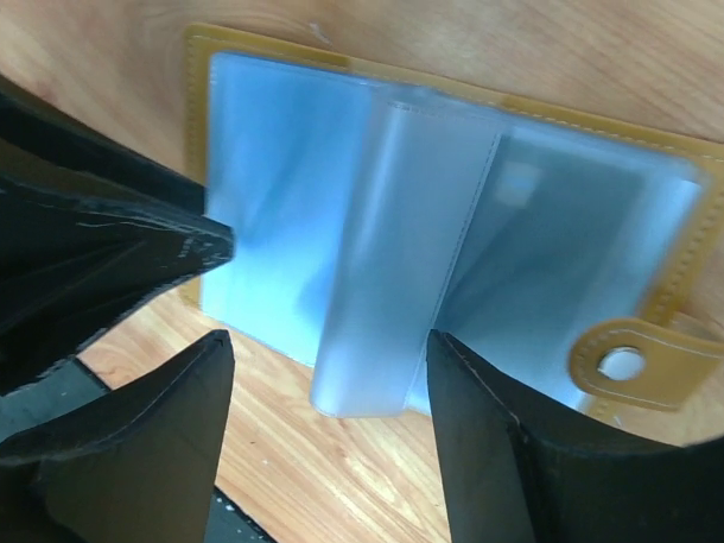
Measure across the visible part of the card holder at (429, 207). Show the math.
True size ≈ 14.3 cm
Edge pixels: (208, 205), (678, 314)
Size in the image = √((678 - 208)² + (314 - 205)²) = 482 px
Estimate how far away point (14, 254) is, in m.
0.12
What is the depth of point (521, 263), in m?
0.14
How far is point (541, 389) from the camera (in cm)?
14.7
